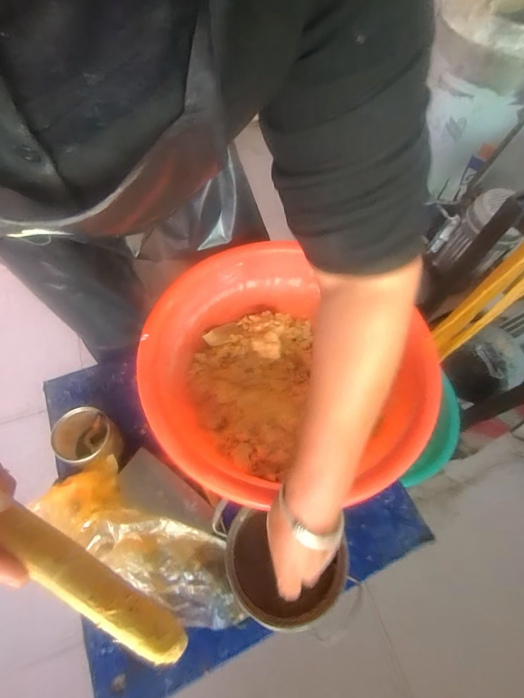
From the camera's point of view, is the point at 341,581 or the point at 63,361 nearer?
the point at 341,581

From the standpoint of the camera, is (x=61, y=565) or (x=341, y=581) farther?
(x=341, y=581)

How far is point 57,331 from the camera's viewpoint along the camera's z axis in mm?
1291

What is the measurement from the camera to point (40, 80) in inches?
6.39

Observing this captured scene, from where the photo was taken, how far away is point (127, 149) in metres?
0.216

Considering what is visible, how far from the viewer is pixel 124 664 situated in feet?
1.525

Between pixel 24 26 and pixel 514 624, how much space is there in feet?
4.347

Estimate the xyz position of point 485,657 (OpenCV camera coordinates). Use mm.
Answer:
(549, 757, 845)

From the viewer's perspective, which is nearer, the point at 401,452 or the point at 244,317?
the point at 401,452

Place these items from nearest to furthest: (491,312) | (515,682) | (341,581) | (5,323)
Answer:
(341,581), (491,312), (515,682), (5,323)

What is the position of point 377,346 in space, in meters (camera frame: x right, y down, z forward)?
(0.100, -0.003, 0.300)

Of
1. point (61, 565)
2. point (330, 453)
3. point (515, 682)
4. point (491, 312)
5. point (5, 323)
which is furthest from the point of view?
point (5, 323)

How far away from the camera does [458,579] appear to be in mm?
942

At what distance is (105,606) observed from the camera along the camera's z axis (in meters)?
0.215

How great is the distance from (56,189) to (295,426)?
0.420 meters

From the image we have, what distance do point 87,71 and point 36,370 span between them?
48.45 inches

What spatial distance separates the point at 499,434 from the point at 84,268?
1248mm

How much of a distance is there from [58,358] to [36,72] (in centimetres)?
126.3

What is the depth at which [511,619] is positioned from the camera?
87.5cm

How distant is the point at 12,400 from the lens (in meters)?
1.071

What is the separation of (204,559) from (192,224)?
521 mm

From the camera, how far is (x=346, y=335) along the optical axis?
0.305 meters

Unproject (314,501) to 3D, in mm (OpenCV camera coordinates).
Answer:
(48, 140, 317)
